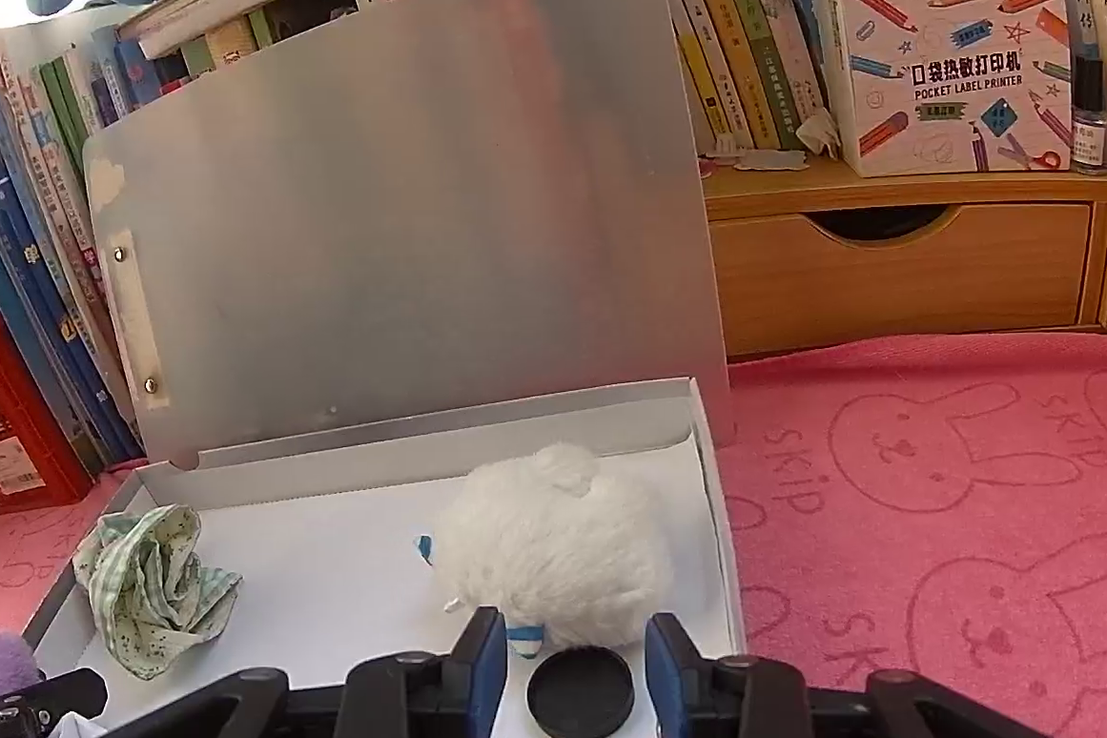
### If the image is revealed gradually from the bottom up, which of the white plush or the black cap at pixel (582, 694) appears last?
The white plush.

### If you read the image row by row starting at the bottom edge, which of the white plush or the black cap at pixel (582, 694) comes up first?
The black cap.

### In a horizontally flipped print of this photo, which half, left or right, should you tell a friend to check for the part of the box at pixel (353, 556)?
Right.

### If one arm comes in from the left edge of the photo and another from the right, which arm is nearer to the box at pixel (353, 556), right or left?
Left.

